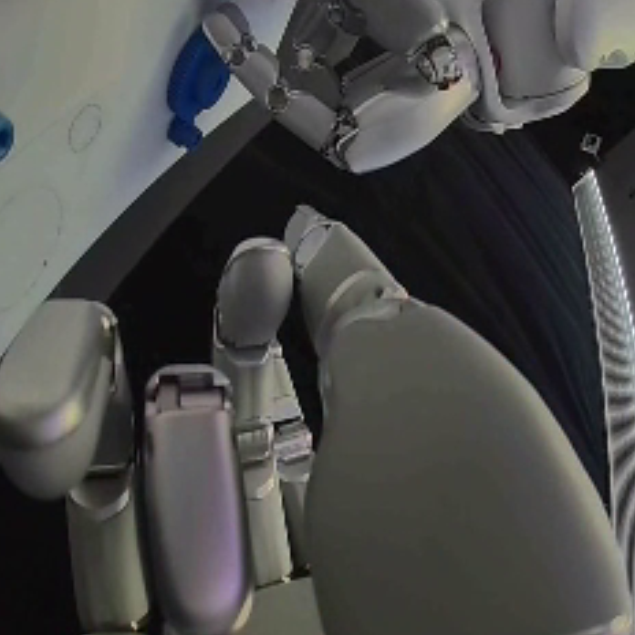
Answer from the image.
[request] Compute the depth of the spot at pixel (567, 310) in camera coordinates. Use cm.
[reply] 162.8
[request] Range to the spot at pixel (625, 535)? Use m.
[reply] 1.120
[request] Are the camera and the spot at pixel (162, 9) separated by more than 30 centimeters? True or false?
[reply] False
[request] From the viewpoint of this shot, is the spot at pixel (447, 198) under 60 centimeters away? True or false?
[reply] False
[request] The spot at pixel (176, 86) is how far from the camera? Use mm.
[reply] 221
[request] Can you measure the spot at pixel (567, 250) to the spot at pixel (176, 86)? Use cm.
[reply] 242.3
